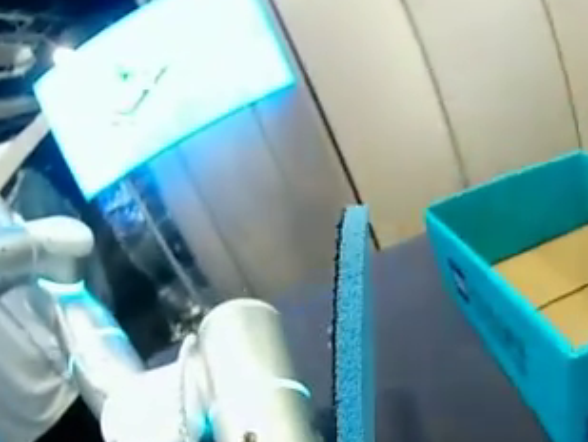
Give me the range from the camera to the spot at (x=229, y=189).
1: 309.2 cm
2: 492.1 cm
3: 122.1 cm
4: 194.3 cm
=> 4
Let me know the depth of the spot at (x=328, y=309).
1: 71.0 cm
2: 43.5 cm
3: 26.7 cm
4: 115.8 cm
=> 1
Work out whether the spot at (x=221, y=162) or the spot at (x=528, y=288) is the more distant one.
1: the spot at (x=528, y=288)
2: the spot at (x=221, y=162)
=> 2
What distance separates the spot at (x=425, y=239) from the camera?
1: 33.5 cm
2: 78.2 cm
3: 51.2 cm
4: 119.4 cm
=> 2
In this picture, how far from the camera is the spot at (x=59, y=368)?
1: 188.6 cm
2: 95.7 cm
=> 2
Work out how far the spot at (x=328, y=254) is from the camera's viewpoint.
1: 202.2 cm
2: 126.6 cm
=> 1
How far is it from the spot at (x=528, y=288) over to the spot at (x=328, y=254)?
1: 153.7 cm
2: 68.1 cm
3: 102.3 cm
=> 1
